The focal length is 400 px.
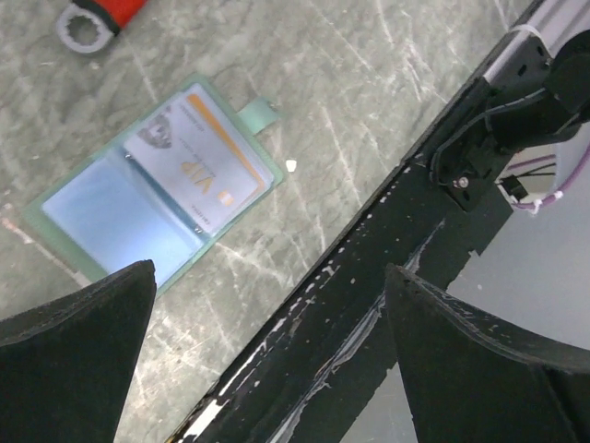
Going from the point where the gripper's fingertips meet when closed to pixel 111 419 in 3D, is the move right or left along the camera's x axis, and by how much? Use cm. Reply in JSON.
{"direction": "left", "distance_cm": 4.3}

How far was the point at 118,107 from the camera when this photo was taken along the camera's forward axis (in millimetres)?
280

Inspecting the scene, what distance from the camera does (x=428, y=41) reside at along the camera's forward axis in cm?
38.2

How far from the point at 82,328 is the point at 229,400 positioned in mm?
247

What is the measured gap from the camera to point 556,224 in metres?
0.451

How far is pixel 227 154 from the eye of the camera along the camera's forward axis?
294mm

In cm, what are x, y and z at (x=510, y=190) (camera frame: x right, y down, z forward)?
(22.6, -3.2, 42.1)

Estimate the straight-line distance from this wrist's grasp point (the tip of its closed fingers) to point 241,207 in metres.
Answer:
0.158

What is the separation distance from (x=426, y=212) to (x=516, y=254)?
129 mm

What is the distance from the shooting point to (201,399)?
30.9cm

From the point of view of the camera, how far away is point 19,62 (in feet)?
0.841

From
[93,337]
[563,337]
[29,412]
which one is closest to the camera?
[29,412]

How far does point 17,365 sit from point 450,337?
0.292ft

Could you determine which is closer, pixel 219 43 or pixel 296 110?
pixel 219 43

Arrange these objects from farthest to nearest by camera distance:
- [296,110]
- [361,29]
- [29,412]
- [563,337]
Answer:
[563,337] → [361,29] → [296,110] → [29,412]

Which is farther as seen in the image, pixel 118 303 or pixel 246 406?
pixel 246 406

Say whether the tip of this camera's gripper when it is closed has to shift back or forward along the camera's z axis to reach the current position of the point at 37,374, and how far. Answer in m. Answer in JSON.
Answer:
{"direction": "back", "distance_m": 0.071}

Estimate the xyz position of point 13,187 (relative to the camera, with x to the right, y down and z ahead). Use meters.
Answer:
(-0.186, -0.022, 0.256)

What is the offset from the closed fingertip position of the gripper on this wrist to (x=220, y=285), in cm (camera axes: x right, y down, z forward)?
(-4.8, 3.2, 16.1)

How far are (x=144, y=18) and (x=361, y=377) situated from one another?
339mm

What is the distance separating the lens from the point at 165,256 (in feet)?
0.938

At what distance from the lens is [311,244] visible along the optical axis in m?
0.339

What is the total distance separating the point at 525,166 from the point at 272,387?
1.133 feet

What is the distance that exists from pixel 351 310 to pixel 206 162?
17.9cm

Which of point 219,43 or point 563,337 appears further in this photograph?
point 563,337

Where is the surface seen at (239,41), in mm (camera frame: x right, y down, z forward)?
(-44, -142, 312)

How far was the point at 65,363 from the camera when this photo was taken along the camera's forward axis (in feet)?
0.287
